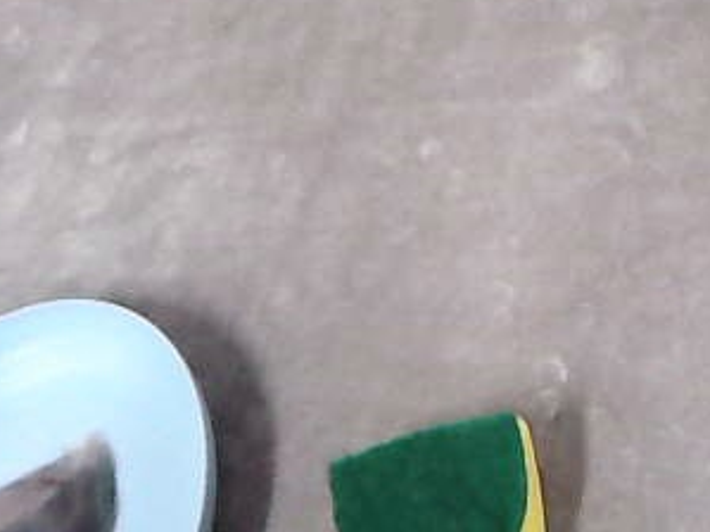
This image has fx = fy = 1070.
Prompt: Give the 3D distance separating the spot at pixel [62, 302] and the spot at pixel [369, 112]. I need it in cm. Digits only.
Response: 15.2

Prompt: Straight-line distance, the spot at pixel [27, 48] to the spot at pixel [112, 317] in cm? Digits only.
Response: 23.4

Prompt: From this vantage point, how far off is the spot at pixel [62, 302] in cm? Digits only.
Response: 46.9

